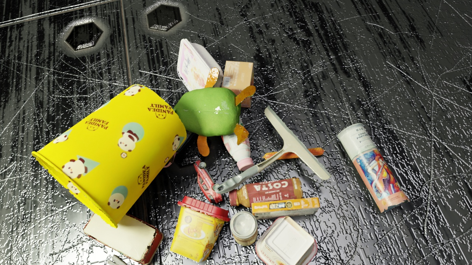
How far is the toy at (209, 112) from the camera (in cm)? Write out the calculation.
Edge pixels: (197, 140), (255, 87)
Actual size parallel to the image plane ≈ 19.7 cm
Size in the image = sqrt((255 - 197)^2 + (140 - 87)^2) = 79 px
Focal length ≈ 340 px
Depth = focal length * actual size / size in the image = 340 * 19.7 / 79 = 84.8 cm
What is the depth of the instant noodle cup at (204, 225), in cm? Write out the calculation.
Edge pixels: (207, 203), (187, 257)
Actual size parallel to the image plane ≈ 13.3 cm
Size in the image = sqrt((207 - 187)^2 + (257 - 203)^2) = 58 px
Depth = focal length * actual size / size in the image = 340 * 13.3 / 58 = 78.0 cm
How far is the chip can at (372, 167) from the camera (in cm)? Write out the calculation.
Edge pixels: (348, 126), (394, 206)
Actual size parallel to the image plane ≈ 22.7 cm
Size in the image = sqrt((394 - 348)^2 + (206 - 126)^2) = 92 px
Depth = focal length * actual size / size in the image = 340 * 22.7 / 92 = 83.9 cm
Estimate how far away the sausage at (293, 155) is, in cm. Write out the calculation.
Edge pixels: (262, 157), (324, 151)
Actual size parallel to the image plane ≈ 16.1 cm
Size in the image = sqrt((324 - 262)^2 + (157 - 151)^2) = 62 px
Depth = focal length * actual size / size in the image = 340 * 16.1 / 62 = 88.3 cm
